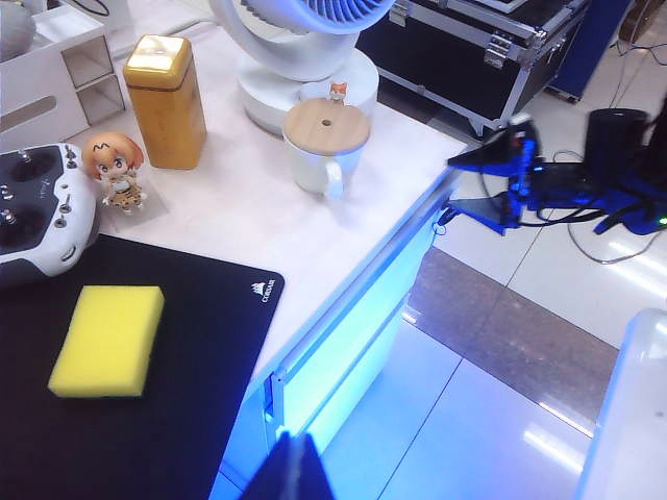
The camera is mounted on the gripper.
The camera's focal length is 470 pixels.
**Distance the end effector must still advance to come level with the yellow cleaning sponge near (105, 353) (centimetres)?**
Estimated 24.4 centimetres.

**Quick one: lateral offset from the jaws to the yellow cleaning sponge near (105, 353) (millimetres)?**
About 194 millimetres left.

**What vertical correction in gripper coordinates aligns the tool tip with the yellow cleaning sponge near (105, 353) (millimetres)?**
Move 192 millimetres down.

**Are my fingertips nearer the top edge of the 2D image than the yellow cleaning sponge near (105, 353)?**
No.

